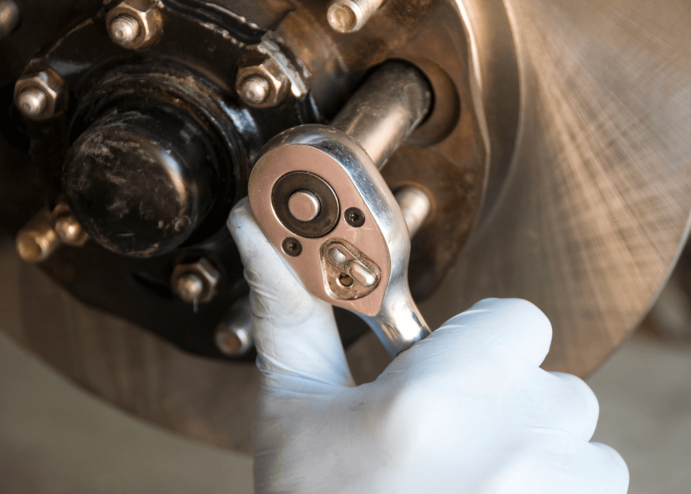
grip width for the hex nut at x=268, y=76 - 17 mm.
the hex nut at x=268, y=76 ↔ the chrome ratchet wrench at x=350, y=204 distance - 55 mm.
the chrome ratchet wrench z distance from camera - 278 mm.
